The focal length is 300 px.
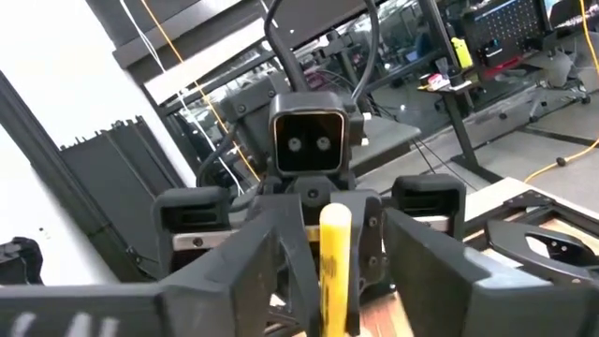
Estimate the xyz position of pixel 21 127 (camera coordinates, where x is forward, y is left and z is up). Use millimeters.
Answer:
(468, 442, 63)

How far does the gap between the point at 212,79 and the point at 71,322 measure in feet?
12.123

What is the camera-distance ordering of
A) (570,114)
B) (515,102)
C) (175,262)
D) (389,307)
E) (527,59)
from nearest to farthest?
1. (175,262)
2. (389,307)
3. (527,59)
4. (570,114)
5. (515,102)

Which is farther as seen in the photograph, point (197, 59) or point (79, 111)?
point (197, 59)

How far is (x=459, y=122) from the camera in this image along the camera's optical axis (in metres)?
2.444

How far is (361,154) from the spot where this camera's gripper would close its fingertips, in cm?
85.4

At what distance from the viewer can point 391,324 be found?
499mm

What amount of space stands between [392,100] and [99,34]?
3.185 metres

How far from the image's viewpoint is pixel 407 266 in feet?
0.278

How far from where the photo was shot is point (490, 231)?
0.408 meters

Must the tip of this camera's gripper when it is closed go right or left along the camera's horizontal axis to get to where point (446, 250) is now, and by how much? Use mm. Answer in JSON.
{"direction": "right", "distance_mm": 23}

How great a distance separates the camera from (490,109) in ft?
10.350

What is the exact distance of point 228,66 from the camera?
134.89 inches

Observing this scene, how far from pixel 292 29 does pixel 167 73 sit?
1428 millimetres

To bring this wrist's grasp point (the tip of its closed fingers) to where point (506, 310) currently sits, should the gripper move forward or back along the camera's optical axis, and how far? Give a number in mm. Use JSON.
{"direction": "back", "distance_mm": 60}

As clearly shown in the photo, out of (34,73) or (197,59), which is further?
(197,59)

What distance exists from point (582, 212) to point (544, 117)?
9.290ft

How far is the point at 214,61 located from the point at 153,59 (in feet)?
2.066

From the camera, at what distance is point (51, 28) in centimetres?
278.2

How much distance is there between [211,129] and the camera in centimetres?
358.1

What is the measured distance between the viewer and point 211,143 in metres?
3.604

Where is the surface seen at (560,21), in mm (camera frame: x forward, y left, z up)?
(2044, -1718, 991)

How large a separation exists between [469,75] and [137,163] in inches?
114.56

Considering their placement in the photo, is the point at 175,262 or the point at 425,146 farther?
the point at 425,146

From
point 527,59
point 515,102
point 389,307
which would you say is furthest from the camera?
point 515,102

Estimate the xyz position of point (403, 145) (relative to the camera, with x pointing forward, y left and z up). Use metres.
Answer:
(0.896, -0.288, 0.068)

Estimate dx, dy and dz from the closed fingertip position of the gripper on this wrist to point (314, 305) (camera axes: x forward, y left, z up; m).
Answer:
(0.007, 0.007, -0.034)
